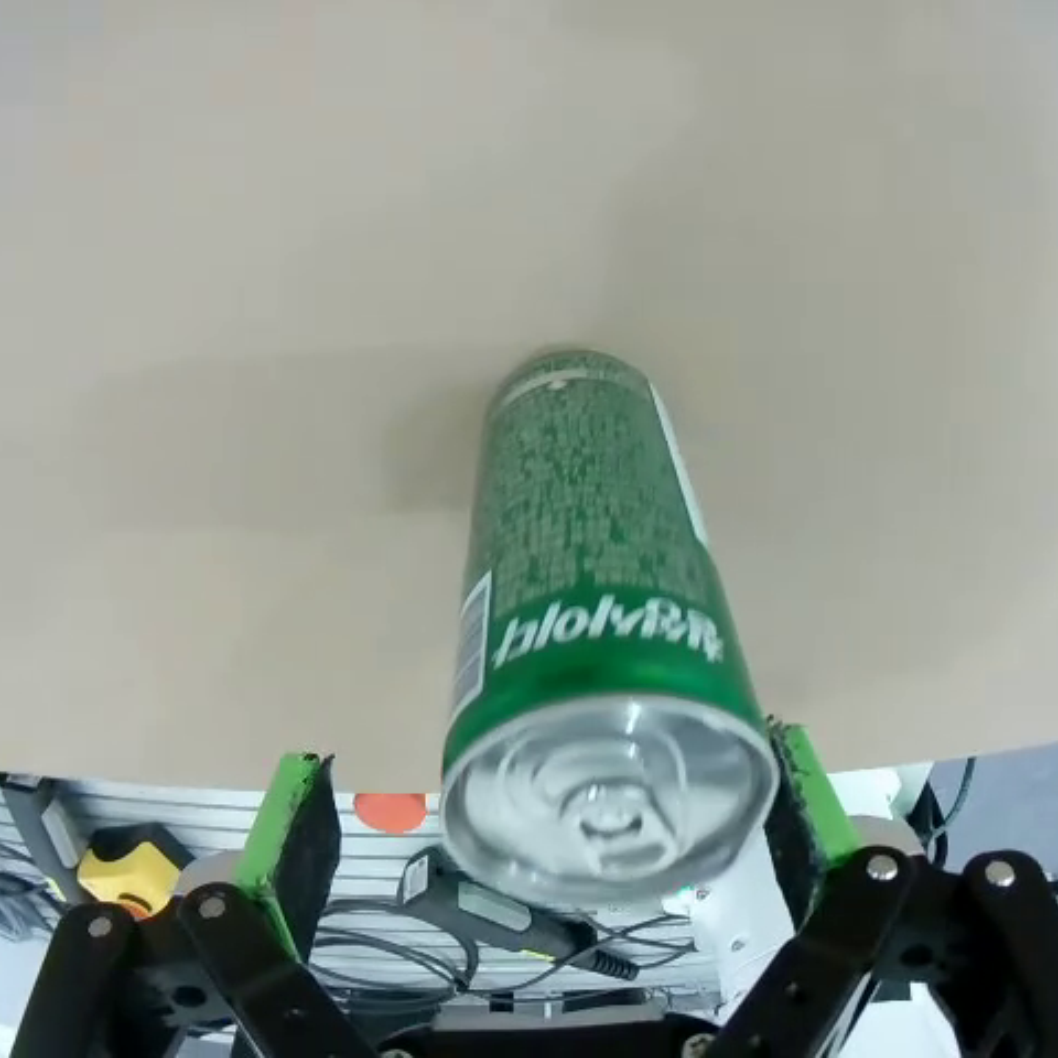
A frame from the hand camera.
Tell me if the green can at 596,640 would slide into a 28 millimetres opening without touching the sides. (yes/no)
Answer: No
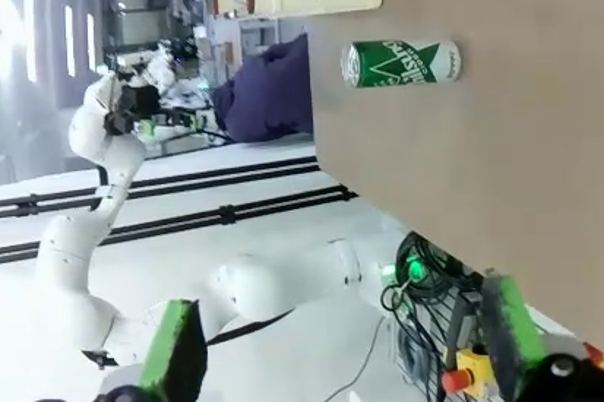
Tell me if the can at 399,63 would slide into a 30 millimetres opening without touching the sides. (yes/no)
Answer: No
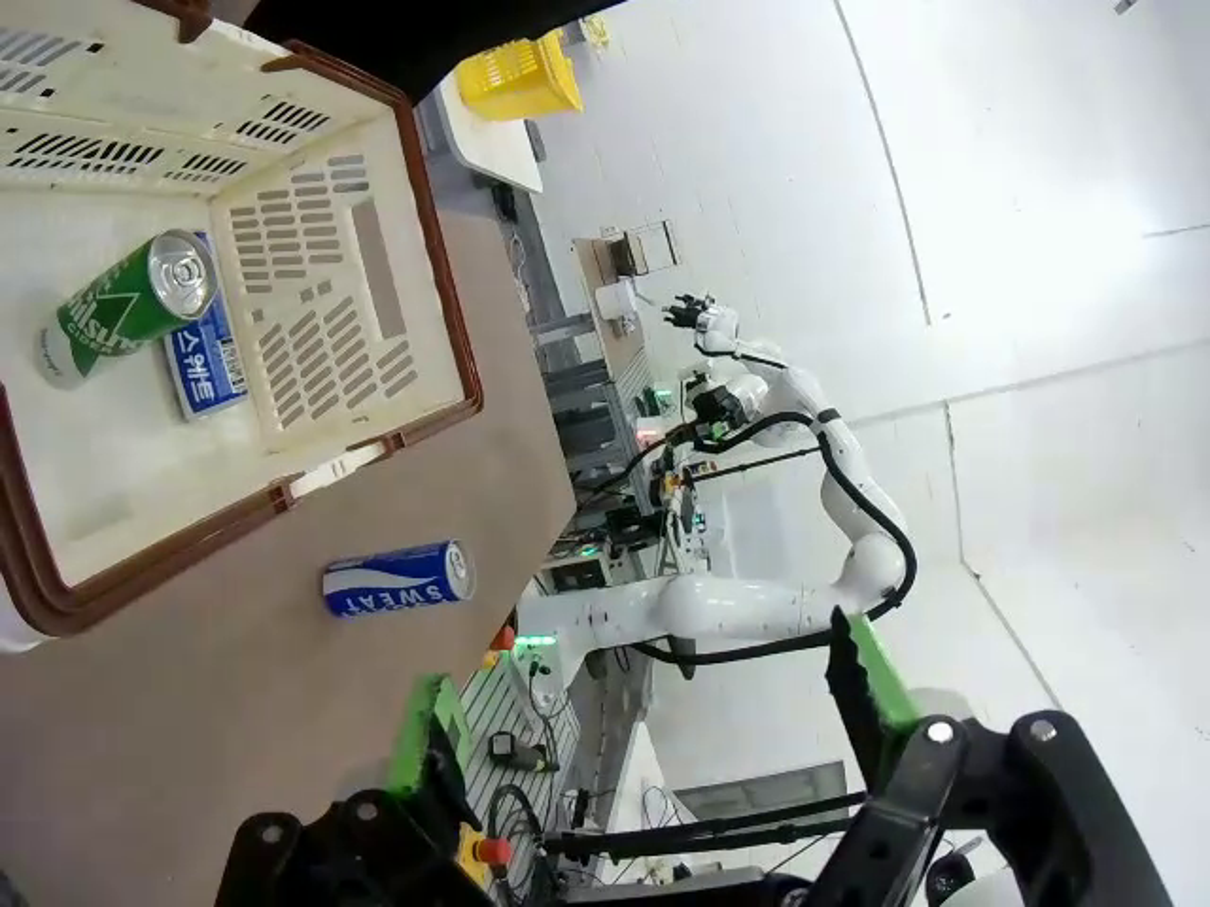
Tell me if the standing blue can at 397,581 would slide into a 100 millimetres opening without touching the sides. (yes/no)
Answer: Yes
